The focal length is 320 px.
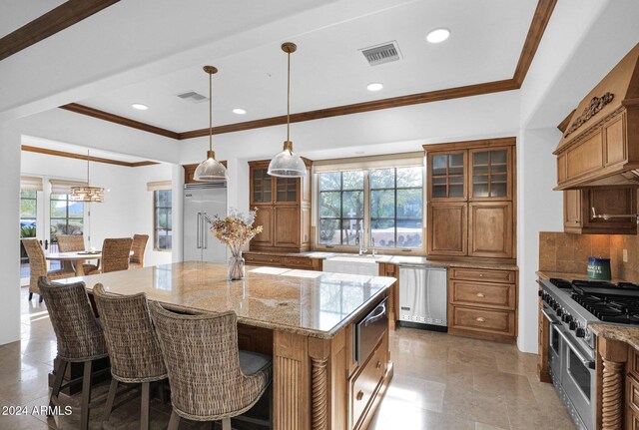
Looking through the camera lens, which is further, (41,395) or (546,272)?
(546,272)

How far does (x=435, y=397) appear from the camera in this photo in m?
2.60

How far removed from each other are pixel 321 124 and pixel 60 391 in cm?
396

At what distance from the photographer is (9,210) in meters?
3.62

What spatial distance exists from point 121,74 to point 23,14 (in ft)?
3.43

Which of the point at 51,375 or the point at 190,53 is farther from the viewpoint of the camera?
the point at 51,375

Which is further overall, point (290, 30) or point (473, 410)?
point (473, 410)

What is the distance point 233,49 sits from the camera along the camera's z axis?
1.97 metres

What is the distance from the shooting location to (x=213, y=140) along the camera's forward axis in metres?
5.39

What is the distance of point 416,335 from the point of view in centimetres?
394

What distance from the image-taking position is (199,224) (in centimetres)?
568

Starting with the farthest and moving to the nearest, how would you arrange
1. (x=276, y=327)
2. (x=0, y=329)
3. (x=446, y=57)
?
(x=0, y=329) → (x=446, y=57) → (x=276, y=327)

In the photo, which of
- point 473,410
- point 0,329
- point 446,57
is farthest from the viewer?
point 0,329

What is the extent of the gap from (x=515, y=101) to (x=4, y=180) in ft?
18.8

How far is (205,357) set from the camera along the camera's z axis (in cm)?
152

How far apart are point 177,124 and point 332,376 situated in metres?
4.73

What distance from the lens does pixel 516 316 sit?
364cm

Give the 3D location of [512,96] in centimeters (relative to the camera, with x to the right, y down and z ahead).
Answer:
(212, -130, 351)

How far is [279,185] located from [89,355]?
3566mm

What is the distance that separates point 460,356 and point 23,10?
4.90m

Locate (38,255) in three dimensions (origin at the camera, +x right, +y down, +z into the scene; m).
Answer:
(-4.18, 0.61, 4.75)

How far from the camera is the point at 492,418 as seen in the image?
232 cm

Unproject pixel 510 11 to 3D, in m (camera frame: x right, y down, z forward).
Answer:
(1.37, -1.46, 2.29)
